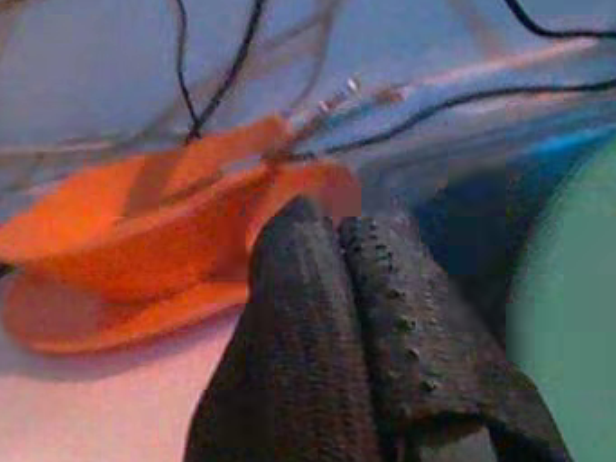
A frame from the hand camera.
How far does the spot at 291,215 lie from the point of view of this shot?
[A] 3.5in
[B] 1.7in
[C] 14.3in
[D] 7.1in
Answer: [A] 3.5in
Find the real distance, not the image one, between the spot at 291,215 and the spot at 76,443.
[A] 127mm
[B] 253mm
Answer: [B] 253mm
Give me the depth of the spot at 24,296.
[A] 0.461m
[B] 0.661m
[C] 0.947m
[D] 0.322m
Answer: [A] 0.461m
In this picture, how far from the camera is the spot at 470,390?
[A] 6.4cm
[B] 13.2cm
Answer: [A] 6.4cm
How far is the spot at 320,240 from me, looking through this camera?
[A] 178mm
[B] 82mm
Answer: [B] 82mm
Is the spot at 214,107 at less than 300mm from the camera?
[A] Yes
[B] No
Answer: [B] No
